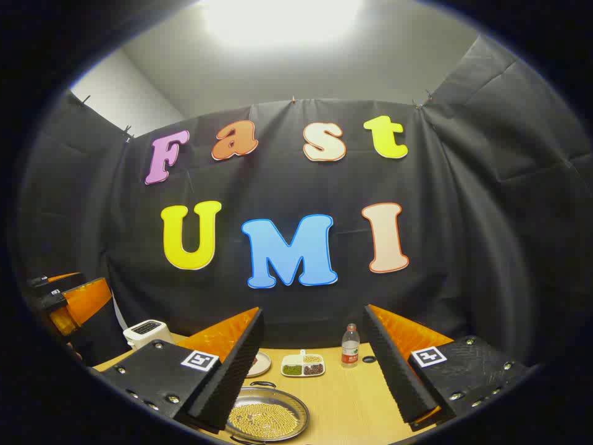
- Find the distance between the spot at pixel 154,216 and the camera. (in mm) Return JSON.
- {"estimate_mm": 811}
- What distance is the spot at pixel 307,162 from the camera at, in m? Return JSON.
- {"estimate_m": 0.804}
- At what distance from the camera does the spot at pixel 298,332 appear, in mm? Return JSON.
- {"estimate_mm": 700}
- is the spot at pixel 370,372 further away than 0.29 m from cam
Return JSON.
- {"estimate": true}
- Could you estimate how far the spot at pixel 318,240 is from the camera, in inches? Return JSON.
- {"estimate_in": 29.2}
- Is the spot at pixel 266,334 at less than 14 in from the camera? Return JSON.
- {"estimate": false}
